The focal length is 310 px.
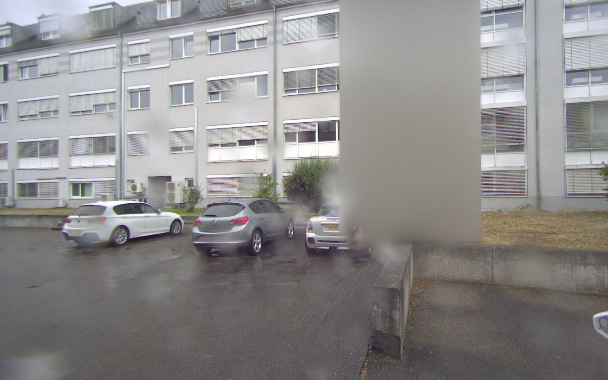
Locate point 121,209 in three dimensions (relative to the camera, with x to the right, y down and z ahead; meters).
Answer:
(-6.28, 0.56, 10.58)

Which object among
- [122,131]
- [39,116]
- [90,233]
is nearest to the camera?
[90,233]

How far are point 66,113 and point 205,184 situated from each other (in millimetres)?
12771

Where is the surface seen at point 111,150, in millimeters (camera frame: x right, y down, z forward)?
(-13853, -2879, 22167)

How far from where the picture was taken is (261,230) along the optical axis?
8.85 metres

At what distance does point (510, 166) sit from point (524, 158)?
791mm

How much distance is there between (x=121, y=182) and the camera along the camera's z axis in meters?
21.8

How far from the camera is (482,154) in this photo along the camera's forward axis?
53.5 feet

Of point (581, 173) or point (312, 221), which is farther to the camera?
point (581, 173)

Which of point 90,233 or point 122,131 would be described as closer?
point 90,233

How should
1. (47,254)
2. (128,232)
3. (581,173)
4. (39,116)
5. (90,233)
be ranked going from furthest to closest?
(39,116)
(581,173)
(128,232)
(90,233)
(47,254)

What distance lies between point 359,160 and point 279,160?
4.80m

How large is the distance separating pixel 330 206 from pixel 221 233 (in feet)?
9.43

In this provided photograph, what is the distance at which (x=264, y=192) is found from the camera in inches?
655

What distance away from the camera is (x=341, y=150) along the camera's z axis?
18.2 meters

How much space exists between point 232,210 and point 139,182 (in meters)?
16.2

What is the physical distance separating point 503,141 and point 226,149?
623 inches

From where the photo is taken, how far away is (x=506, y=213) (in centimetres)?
1188

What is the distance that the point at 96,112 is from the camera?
2252cm

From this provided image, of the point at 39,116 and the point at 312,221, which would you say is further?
the point at 39,116

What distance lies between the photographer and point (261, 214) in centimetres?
875

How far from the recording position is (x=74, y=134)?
2299 centimetres

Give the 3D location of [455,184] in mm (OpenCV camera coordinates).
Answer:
(7907, -422, 16553)
